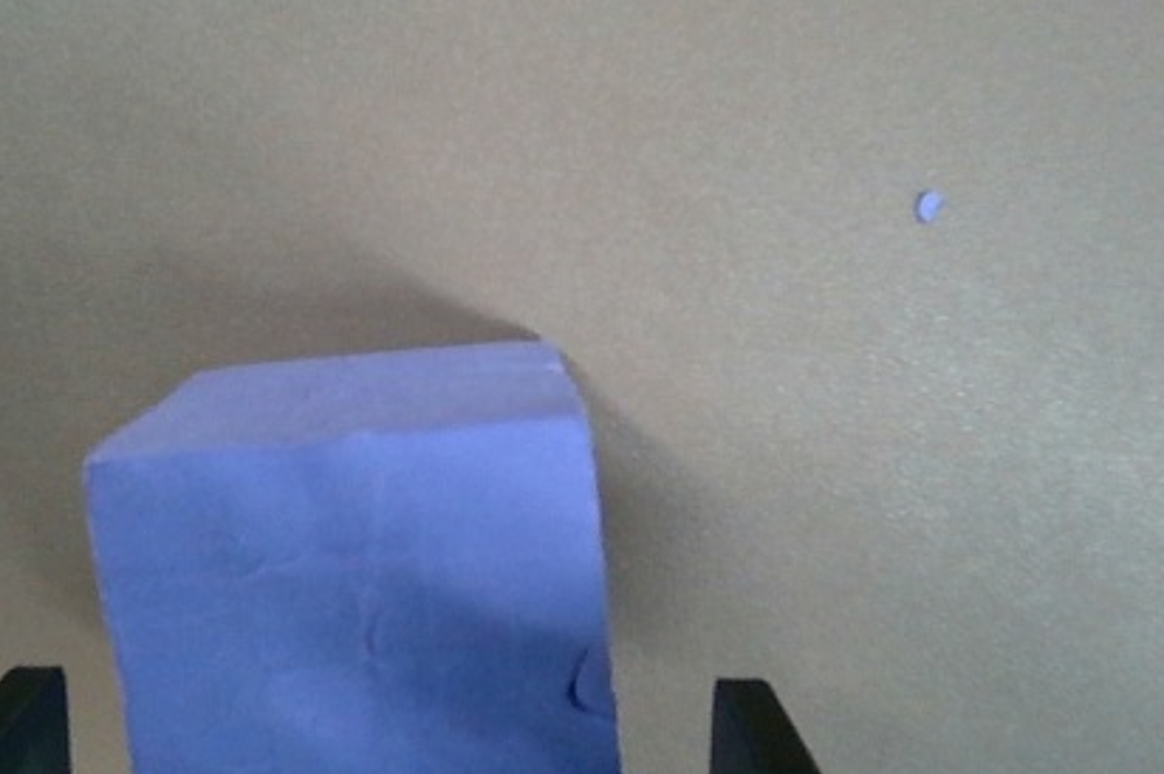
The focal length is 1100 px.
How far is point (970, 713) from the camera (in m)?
0.192
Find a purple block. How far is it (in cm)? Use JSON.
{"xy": [348, 549], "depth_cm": 12.9}
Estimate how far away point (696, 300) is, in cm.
18.3
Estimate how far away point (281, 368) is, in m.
0.180
